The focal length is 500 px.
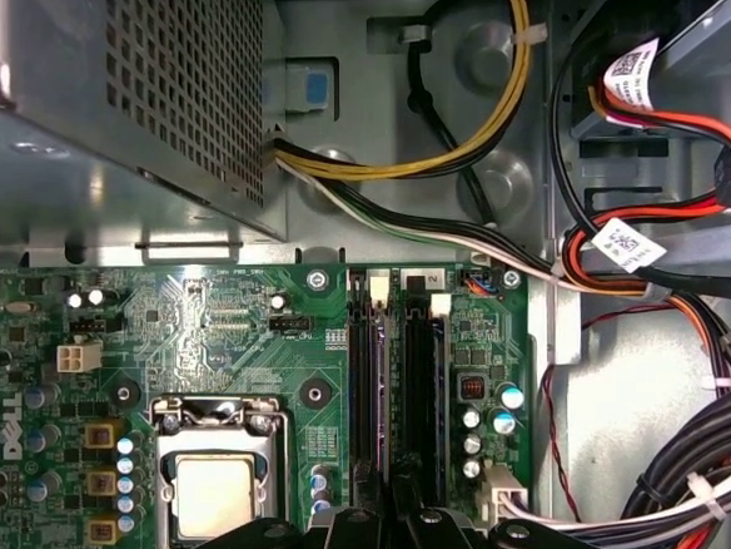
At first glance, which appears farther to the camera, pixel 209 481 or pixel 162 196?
pixel 209 481

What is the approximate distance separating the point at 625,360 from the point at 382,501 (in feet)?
0.42

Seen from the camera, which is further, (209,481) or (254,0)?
(209,481)

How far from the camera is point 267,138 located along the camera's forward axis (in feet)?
0.55

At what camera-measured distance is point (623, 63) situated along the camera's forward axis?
0.13 metres

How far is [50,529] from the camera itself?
0.19m

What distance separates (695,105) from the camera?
0.15 metres

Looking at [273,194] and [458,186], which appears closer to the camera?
[273,194]

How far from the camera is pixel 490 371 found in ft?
0.61

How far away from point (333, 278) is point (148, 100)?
11.5cm

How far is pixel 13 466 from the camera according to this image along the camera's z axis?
190mm

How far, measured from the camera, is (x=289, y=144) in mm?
178

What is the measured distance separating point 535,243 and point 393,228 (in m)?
0.06

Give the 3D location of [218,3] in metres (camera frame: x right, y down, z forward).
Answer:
(-0.035, -0.065, 0.118)

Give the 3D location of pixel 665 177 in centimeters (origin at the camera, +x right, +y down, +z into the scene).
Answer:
(11.4, -3.7, 19.1)

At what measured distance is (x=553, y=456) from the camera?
190mm

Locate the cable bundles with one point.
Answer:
(706,484)

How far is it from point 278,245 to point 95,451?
10.8 centimetres

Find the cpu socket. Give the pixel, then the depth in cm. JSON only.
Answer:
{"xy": [212, 489], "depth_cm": 18.1}
